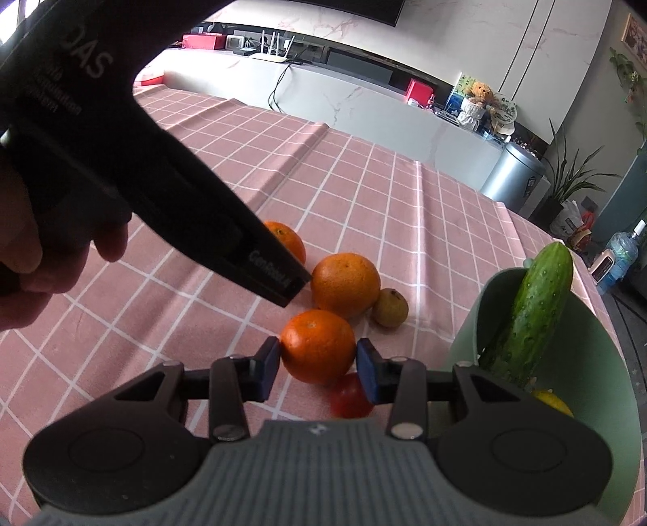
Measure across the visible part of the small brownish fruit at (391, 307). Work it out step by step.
True span ≈ 2.7 cm
Edges: (382, 327), (399, 292)
Span in the image = sqrt((399 - 382)^2 + (327 - 292)^2) = 39 px
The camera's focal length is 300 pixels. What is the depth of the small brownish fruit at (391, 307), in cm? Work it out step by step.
Distance from the camera = focal length * true span / span in the image = 300 * 2.7 / 39 = 20.8 cm
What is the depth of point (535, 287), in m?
0.154
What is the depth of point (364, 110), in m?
1.406
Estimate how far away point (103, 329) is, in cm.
15.3
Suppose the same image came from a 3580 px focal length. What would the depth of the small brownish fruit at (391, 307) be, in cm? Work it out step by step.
Distance from the camera = focal length * true span / span in the image = 3580 * 2.7 / 39 = 247.8 cm
